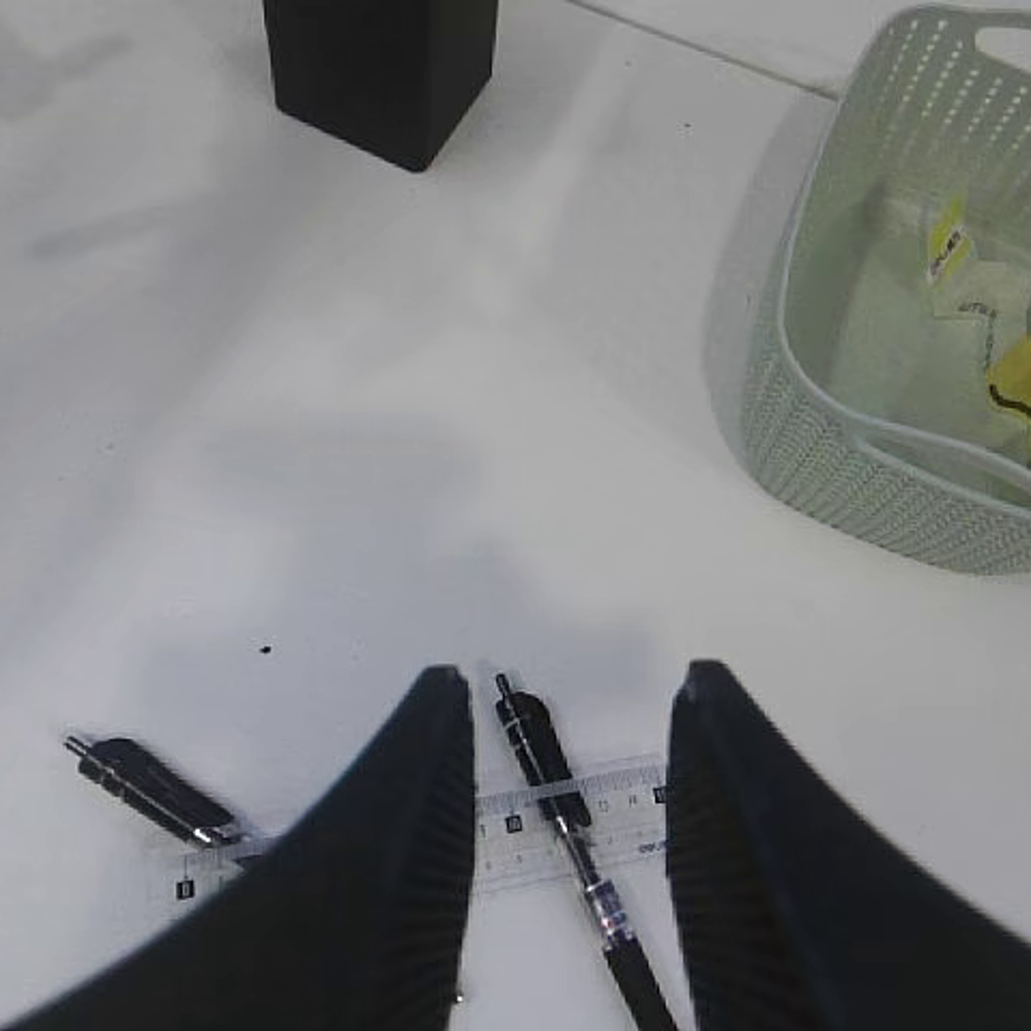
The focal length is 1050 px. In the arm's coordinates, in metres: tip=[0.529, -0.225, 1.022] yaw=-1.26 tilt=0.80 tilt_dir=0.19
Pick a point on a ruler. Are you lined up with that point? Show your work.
Ruler: at (518, 853)
Going straight down, the gripper lands at: (462, 815)
Gap right in the picture ≈ 0.017 m
Gap up in the picture ≈ -0.012 m
Picture right, in the arm's axes = (cos(yaw), sin(yaw)) = (cos(-1.26), sin(-1.26)) = (0.306, -0.952)
Picture up, in the arm's axes = (-sin(yaw), cos(yaw)) = (0.952, 0.306)
Move = gap right × picture right + gap up × picture up = 0.017 × (0.306, -0.952) + (-0.012) × (0.952, 0.306) = (-0.006, -0.020) m
New position = tip + move = (0.529, -0.225) + (-0.006, -0.020) = (0.523, -0.245) m
Distance to move = √((-0.006)² + (-0.020)²) = 0.021 m
Lined up (within 0.02 m)? 0.021 ≥ 0.02, so no
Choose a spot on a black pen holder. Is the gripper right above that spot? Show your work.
Black pen holder: at (385, 76)
Going straight down, the gripper lands at: (462, 815)
Gap right in the picture ≈ -0.038 m
Gap up in the picture ≈ 0.279 m
Picture right, in the arm's axes = (cos(yaw), sin(yaw)) = (cos(-1.26), sin(-1.26)) = (0.306, -0.952)
Picture up, in the arm's axes = (-sin(yaw), cos(yaw)) = (0.952, 0.306)
Move = gap right × picture right + gap up × picture up = -0.038 × (0.306, -0.952) + 0.279 × (0.952, 0.306) = (0.254, 0.122) m
New position = tip + move = (0.529, -0.225) + (0.254, 0.122) = (0.783, -0.103) m
Distance to move = √(0.254² + 0.122²) = 0.282 m
Lined up (within 0.02 m)? 0.282 ≥ 0.02, so no
